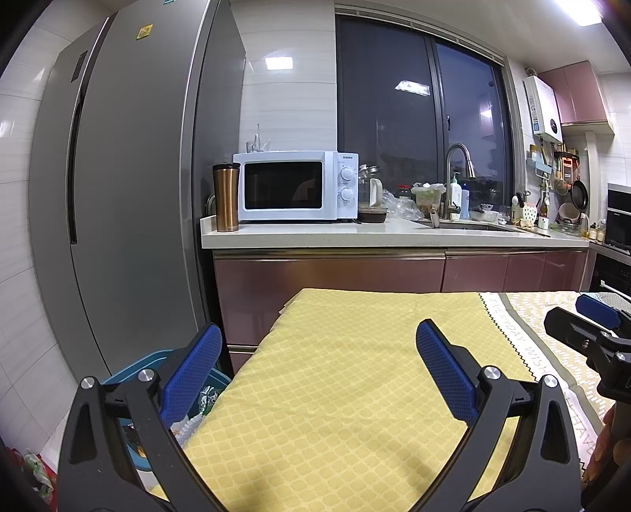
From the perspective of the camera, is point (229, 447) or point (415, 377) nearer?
point (229, 447)

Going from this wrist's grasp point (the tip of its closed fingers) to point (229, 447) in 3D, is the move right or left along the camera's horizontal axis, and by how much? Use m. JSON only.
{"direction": "left", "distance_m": 0.072}

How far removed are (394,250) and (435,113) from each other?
1188 mm

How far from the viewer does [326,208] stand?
33.05 inches

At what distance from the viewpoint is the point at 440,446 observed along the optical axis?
5.43 inches

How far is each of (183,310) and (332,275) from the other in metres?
0.444

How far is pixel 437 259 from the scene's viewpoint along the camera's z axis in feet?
2.341

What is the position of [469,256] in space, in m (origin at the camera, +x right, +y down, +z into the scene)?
(0.524, 0.005, 0.720)

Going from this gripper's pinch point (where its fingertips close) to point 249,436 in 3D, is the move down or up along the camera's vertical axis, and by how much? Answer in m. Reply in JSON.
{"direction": "down", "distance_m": 0.119}

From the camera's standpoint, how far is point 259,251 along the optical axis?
673mm

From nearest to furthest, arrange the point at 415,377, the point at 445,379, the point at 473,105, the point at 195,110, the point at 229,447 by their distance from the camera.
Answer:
the point at 445,379 < the point at 229,447 < the point at 415,377 < the point at 195,110 < the point at 473,105

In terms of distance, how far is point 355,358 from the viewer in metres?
0.275

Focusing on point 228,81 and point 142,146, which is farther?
point 228,81

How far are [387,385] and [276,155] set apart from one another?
0.777 m

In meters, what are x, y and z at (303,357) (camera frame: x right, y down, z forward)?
(-0.018, 0.124, 0.277)

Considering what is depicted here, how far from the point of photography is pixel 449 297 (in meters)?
0.422

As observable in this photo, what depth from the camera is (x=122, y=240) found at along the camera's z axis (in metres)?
0.532

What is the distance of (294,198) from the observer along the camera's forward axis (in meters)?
0.844

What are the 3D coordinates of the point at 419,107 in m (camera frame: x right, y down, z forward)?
(0.641, -0.933, 1.233)

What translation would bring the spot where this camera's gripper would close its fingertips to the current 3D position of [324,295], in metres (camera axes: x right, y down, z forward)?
(0.014, 0.041, 0.324)

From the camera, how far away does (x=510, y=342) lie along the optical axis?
0.265m

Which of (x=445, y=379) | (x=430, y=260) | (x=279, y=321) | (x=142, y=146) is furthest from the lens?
(x=430, y=260)

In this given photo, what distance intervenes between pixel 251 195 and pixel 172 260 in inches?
15.28

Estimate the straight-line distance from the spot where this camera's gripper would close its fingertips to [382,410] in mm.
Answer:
143

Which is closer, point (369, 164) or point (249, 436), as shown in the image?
point (249, 436)

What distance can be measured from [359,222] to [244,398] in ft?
2.618

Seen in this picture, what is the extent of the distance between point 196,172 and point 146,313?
17.75 inches
